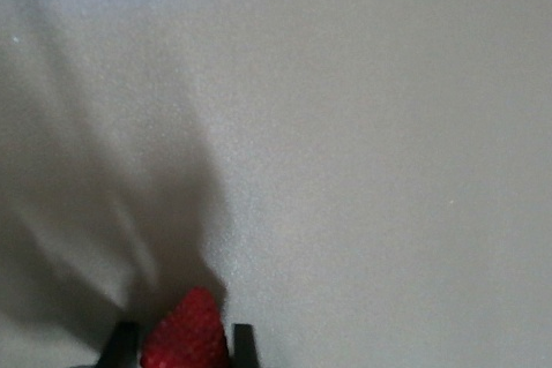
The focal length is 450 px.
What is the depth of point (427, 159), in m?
0.17
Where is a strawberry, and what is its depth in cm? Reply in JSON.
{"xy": [185, 360], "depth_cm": 13.6}
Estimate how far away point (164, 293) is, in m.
0.15
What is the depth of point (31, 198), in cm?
12.8
